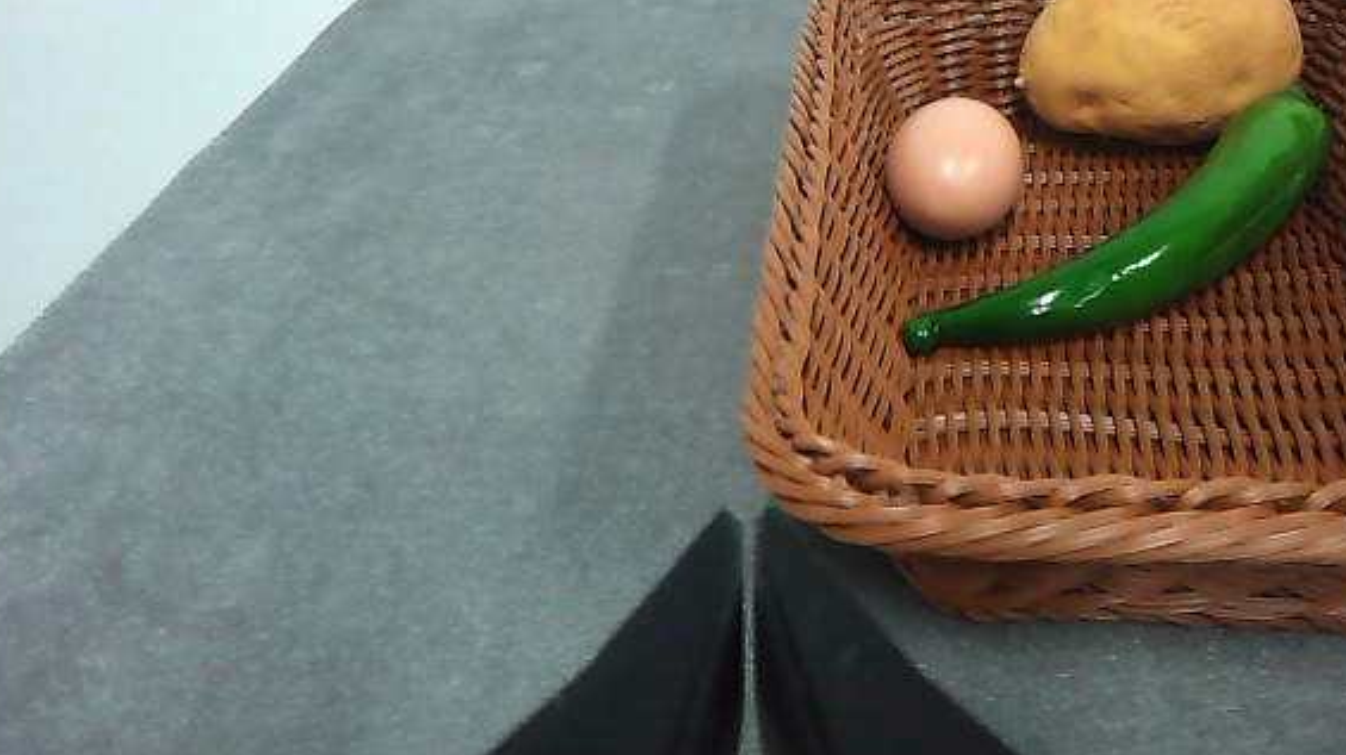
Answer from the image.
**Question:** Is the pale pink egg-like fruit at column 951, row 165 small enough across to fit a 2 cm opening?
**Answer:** Nope

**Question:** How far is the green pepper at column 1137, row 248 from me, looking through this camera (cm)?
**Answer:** Around 30.2 cm

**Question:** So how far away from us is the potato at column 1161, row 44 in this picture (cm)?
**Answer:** Around 35.4 cm

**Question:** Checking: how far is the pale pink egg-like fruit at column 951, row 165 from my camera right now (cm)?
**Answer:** Around 33.1 cm

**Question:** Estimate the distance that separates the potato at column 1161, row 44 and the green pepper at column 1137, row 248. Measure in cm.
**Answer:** Around 9.0 cm

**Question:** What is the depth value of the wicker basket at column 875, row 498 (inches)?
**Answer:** Around 7.8 in

